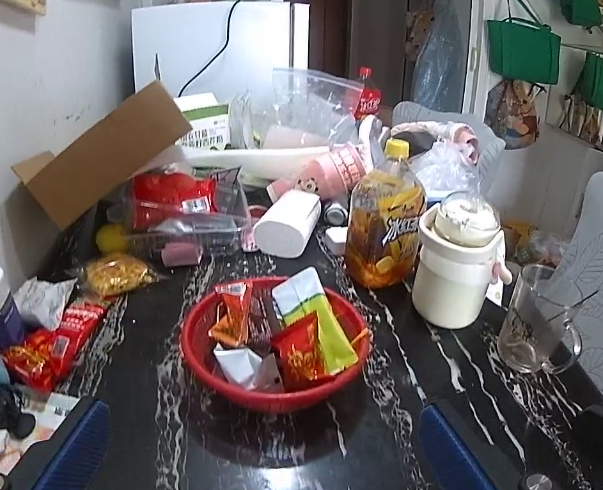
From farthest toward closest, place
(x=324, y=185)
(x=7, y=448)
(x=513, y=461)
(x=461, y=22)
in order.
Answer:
(x=461, y=22) > (x=324, y=185) > (x=513, y=461) > (x=7, y=448)

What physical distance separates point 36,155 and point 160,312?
362 millimetres

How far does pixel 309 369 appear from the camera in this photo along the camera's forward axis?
31.5cm

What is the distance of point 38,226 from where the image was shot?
0.557 metres

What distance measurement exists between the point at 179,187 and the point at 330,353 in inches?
15.42

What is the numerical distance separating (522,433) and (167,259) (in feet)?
1.664

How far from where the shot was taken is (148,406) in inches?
13.17

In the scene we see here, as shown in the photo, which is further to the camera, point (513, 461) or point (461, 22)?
point (461, 22)

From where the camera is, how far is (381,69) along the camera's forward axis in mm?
3225

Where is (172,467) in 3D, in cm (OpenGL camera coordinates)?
(-10.6, -18.6, -27.9)

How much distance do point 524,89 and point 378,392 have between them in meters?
2.106

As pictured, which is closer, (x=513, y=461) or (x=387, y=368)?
(x=513, y=461)

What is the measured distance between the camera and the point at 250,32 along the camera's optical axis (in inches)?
39.05

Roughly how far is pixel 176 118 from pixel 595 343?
808mm

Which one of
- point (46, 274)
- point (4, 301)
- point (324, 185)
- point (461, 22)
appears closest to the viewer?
point (4, 301)

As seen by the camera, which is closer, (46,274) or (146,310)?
(146,310)

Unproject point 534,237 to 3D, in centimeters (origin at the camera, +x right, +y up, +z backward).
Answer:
(121.3, 7.0, -178.5)

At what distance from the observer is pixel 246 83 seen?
106.3 cm

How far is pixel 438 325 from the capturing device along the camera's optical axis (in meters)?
0.476

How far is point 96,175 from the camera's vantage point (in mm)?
463

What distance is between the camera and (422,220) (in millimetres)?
438

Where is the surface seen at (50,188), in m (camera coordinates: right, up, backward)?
(-0.329, 0.085, -0.443)

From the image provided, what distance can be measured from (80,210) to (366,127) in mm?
580
